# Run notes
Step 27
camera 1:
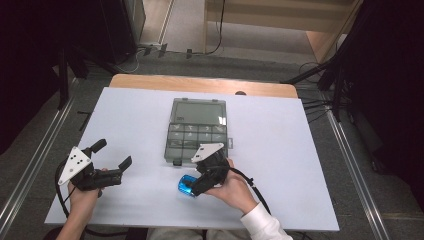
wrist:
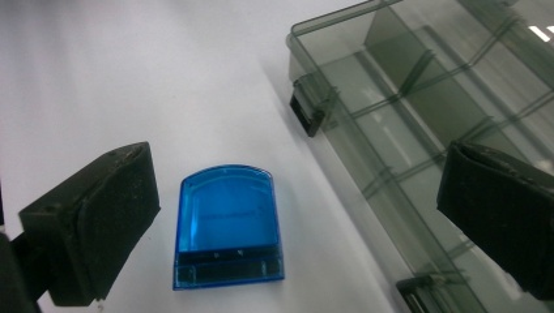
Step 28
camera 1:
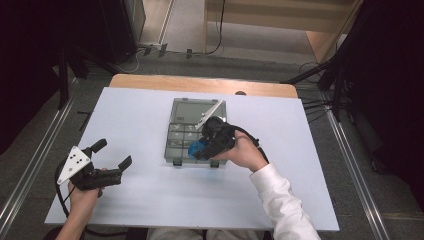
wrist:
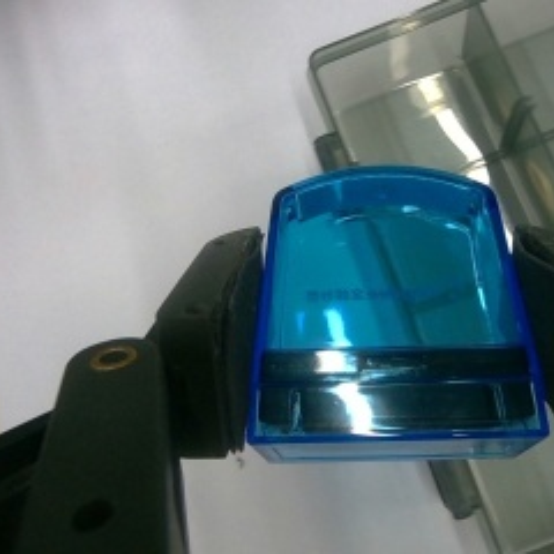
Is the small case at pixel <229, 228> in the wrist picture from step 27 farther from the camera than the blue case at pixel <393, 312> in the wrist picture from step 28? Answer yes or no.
yes
